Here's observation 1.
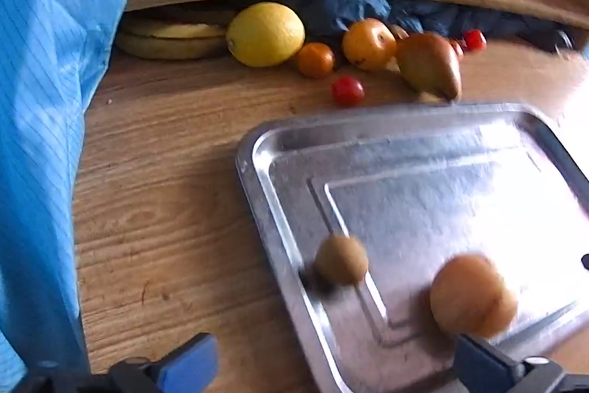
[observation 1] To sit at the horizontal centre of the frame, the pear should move left.
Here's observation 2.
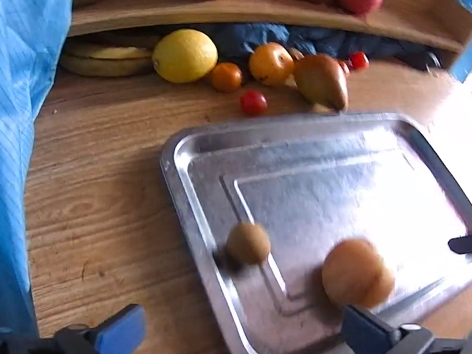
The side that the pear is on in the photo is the right.
